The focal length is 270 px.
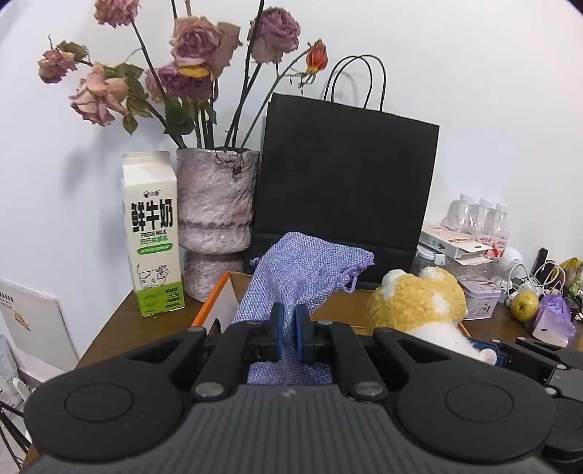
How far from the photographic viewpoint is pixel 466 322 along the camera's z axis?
42.5cm

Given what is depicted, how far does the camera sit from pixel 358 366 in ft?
0.23

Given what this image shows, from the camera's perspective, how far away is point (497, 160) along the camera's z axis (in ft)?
1.50

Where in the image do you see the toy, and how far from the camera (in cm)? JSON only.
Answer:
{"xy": [419, 303], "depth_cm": 15.8}

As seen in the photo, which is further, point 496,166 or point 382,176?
point 496,166

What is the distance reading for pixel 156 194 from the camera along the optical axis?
0.31 meters

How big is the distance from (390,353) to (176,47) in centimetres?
29.7

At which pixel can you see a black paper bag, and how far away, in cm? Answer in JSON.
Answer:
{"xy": [346, 171], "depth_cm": 35.9}

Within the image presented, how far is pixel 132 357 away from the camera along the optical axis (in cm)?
6.9

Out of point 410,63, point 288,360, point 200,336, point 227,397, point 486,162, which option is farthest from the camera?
point 486,162

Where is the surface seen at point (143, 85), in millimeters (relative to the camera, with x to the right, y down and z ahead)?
(-212, -228, 304)

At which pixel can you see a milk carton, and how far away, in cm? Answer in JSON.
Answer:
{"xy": [153, 233], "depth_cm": 32.4}

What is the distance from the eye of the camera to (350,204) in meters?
0.37

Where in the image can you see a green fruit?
[525,306]

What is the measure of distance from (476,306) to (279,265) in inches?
17.35

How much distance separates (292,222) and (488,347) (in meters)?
0.29

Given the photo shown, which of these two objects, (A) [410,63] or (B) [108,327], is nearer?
(B) [108,327]

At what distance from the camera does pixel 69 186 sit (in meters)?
0.44

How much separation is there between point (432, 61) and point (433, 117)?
121mm

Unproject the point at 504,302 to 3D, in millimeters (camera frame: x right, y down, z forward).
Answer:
(519, 141, 494)

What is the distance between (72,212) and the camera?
458 mm

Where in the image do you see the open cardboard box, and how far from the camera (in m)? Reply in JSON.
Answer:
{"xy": [222, 299], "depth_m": 0.337}

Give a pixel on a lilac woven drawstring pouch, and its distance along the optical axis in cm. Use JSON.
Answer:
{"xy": [302, 274], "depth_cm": 17.8}
